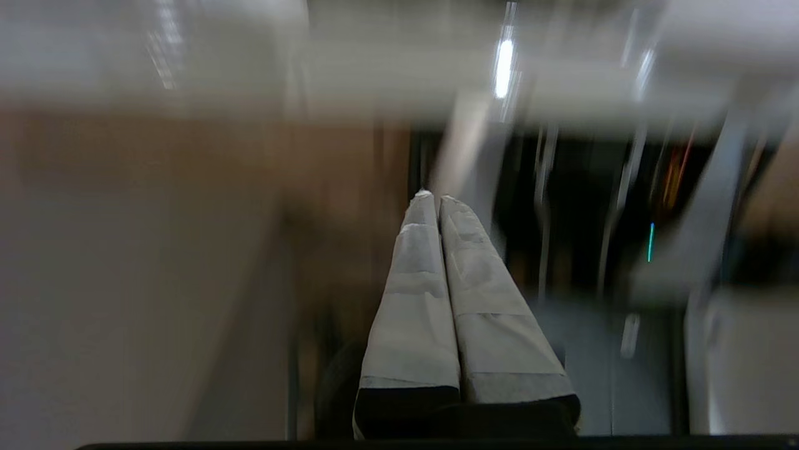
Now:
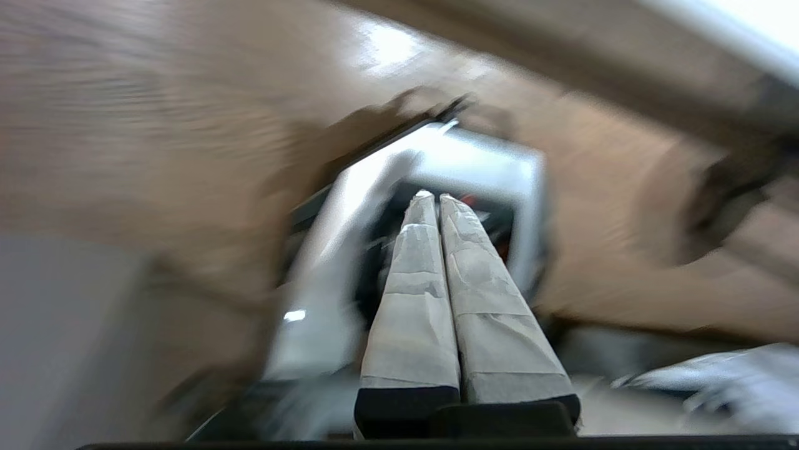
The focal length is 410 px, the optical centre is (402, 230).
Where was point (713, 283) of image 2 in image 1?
out of view
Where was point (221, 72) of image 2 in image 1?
out of view
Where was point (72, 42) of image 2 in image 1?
out of view
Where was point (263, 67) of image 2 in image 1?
out of view
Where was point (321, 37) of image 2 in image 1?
out of view
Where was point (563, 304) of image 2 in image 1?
[771, 202]
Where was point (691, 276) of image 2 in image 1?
out of view
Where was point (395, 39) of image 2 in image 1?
out of view
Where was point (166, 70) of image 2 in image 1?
out of view
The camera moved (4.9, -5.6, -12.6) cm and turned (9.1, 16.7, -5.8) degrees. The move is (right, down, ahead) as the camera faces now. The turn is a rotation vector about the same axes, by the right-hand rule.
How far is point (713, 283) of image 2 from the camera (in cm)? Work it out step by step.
Match in image 1: out of view, so can't triangulate
Depth ~ 147.5 cm
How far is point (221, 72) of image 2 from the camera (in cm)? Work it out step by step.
Match in image 1: out of view, so can't triangulate
Depth ~ 80.2 cm
